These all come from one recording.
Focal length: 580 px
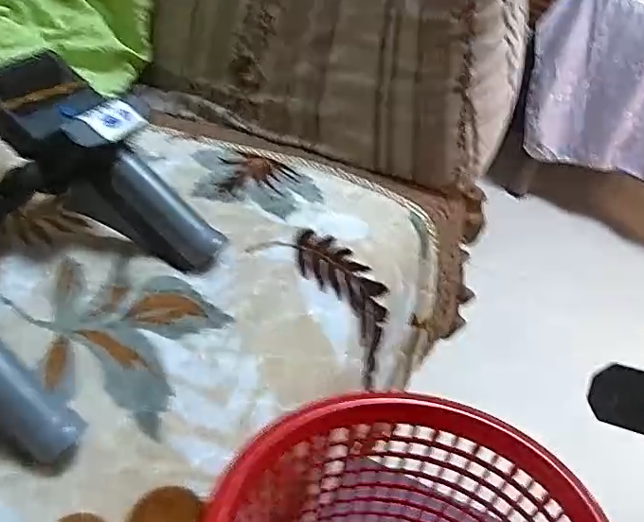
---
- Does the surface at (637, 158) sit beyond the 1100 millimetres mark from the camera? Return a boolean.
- True
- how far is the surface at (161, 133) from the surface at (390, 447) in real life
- 450 millimetres.
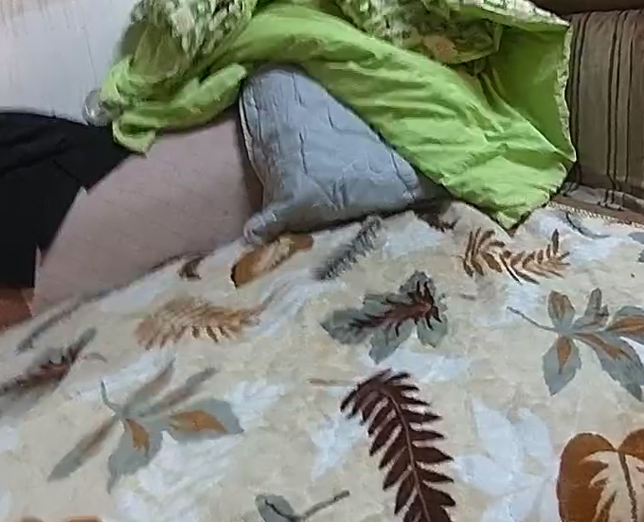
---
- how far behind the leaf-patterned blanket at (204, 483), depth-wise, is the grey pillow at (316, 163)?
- 472 millimetres.
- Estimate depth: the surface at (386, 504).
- 298 millimetres.
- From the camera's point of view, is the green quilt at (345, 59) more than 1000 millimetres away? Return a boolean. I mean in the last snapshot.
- False
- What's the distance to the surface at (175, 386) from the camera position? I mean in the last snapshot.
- 472 millimetres.
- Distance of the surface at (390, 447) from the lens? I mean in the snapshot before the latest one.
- 316 millimetres.
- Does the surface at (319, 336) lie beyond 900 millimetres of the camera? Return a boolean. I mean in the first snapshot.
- False
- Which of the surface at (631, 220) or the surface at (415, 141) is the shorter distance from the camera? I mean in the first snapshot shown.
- The surface at (415, 141).
